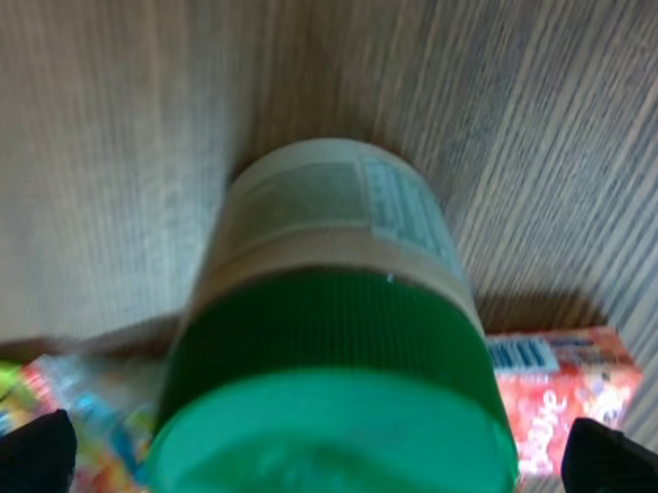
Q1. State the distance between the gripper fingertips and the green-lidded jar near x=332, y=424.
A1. About 1.9 cm from the green-lidded jar near x=332, y=424.

